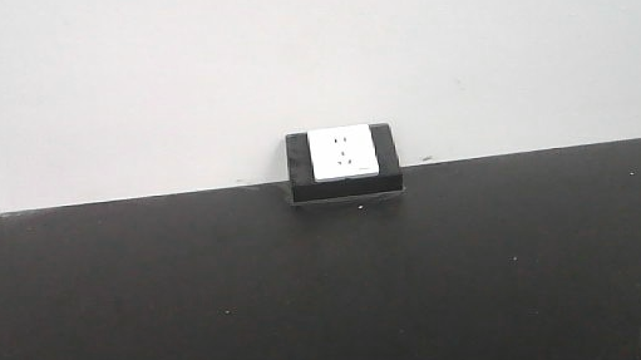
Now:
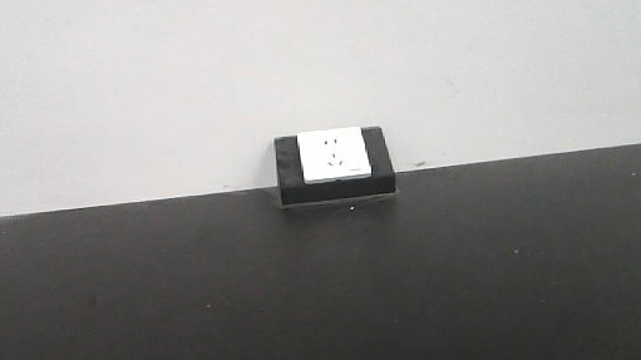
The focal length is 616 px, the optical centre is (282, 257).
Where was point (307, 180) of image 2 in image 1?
[318, 178]
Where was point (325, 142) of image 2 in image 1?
[335, 140]
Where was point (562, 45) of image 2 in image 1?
[567, 44]
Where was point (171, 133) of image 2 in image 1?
[186, 130]
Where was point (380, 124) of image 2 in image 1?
[388, 121]
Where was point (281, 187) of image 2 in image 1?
[292, 185]
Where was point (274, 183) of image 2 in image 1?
[285, 178]
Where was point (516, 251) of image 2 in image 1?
[514, 258]
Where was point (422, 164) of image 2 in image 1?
[428, 159]
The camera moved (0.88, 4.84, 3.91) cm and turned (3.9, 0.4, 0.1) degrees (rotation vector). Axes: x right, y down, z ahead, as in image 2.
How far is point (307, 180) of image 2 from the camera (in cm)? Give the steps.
In image 1: (318, 178)
Lens distortion: small
Corrected for the turn = (318, 178) rotated by (-3.9, -0.4, -0.1) degrees = (313, 220)
Parallax in y = 220 - 180 = 40 px
Pixels from centre = 220 - 257 = -37 px
Depth = (focal length × move down - pixels from centre × move ahead) / parallax = (616 × 4.84 - (-37) × 3.91) / 40 = (2981.44 - (-144.67)) / 40 = 3126.11 / 40 = 78.2 cm
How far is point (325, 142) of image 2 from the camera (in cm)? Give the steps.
In image 1: (335, 140)
Lens distortion: small
Corrected for the turn = (335, 140) rotated by (-3.9, -0.4, -0.1) degrees = (330, 183)
Parallax in y = 183 - 142 = 41 px
Pixels from centre = 183 - 257 = -74 px
Depth = (focal length × move down - pixels from centre × move ahead) / parallax = (616 × 4.84 - (-74) × 3.91) / 41 = (2981.44 - (-289.34)) / 41 = 3270.78 / 41 = 79.8 cm
